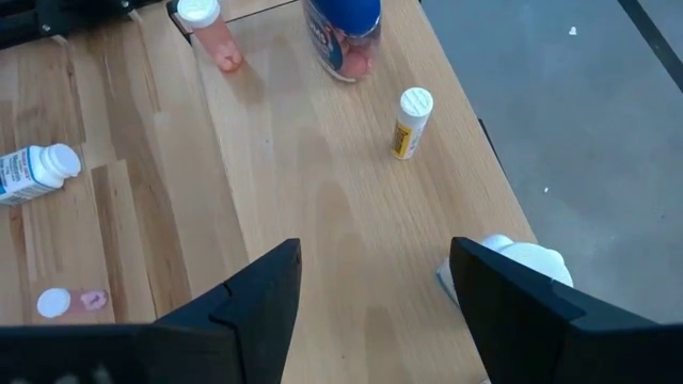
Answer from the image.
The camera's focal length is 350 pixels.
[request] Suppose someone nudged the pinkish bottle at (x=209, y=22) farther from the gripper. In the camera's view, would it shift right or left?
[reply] left
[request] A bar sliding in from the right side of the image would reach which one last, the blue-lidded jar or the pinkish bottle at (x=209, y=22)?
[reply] the pinkish bottle
